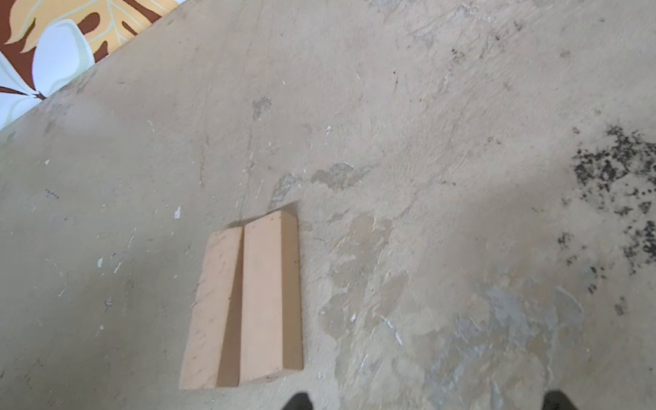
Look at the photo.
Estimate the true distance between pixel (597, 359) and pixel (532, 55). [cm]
13.5
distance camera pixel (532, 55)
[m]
0.184
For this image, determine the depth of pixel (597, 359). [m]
0.129
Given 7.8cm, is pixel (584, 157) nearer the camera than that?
No
